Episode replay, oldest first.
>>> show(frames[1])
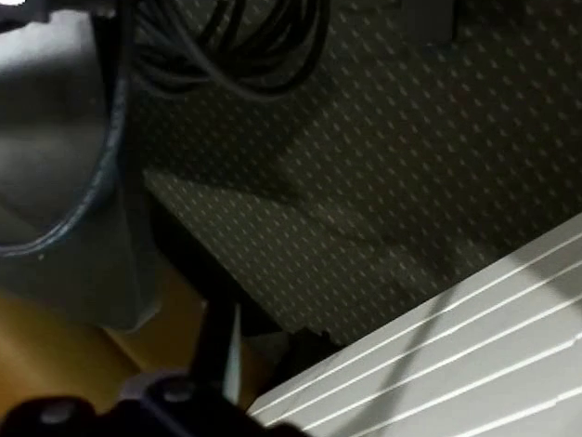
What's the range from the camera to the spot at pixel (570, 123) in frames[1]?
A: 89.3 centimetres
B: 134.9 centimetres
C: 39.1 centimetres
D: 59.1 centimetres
A
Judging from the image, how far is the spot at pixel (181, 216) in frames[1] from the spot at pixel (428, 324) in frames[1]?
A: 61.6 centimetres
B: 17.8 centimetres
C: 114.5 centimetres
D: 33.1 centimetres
A
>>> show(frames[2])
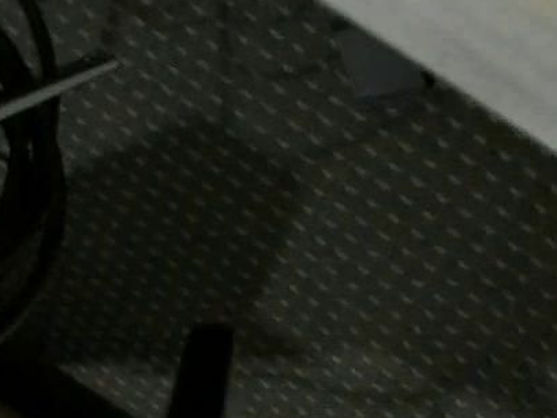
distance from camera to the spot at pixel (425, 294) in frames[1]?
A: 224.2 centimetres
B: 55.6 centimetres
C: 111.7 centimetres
C
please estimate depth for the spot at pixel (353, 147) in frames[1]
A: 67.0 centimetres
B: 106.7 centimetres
B
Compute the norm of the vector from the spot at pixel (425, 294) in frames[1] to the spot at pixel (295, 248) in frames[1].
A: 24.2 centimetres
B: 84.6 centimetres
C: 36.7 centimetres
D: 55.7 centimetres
A
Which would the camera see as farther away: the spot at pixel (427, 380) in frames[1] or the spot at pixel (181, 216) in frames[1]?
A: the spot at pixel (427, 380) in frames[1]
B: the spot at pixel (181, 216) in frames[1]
B
